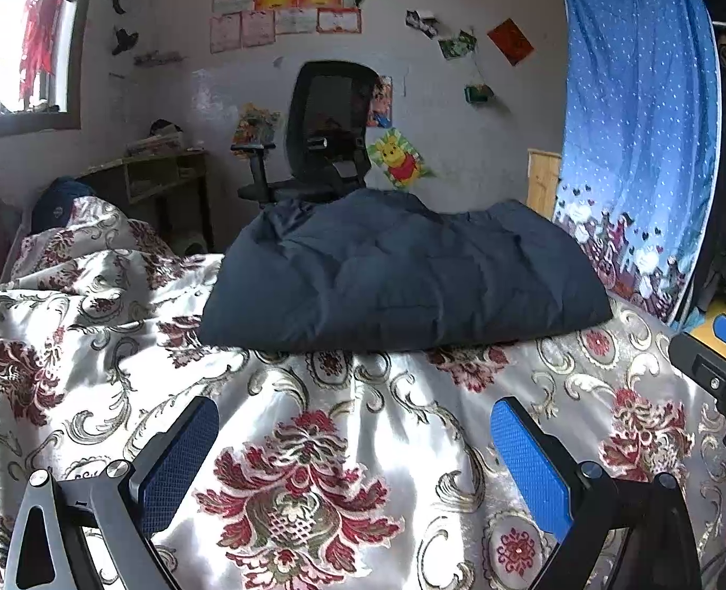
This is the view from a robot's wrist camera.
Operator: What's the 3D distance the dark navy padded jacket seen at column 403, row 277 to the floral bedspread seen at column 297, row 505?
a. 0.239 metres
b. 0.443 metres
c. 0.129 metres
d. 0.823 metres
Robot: a. 0.239 metres
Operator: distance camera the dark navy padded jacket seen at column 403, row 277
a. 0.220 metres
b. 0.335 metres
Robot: b. 0.335 metres
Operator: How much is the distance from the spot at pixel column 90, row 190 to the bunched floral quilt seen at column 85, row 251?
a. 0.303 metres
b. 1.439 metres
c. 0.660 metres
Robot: a. 0.303 metres
